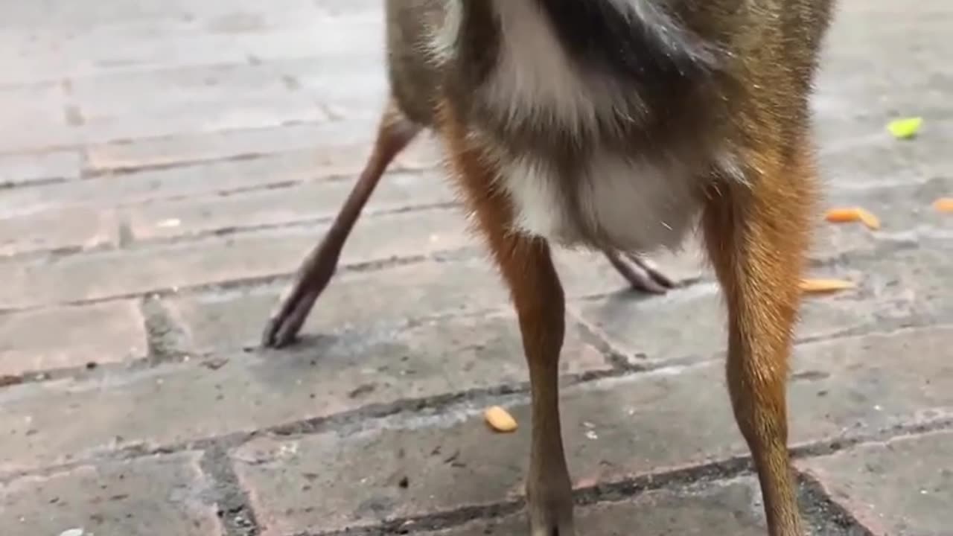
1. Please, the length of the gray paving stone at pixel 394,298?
22.5 cm
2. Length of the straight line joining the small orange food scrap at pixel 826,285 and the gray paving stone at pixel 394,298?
18.5 cm
